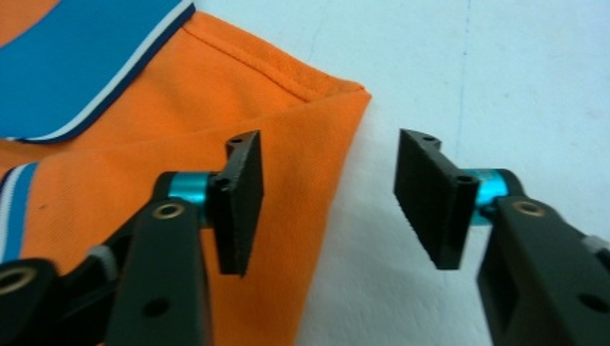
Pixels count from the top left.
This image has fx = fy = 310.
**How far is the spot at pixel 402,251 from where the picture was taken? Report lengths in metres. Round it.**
0.11 metres, roughly.

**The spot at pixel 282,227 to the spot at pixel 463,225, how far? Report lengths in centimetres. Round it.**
About 6 centimetres.

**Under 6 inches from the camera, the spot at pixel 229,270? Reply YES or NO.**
YES

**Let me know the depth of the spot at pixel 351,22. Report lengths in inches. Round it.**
Looks like 6 inches.

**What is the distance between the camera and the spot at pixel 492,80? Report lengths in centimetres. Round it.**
About 14 centimetres from the camera.

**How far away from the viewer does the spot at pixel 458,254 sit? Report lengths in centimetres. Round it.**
The depth is 8 centimetres.

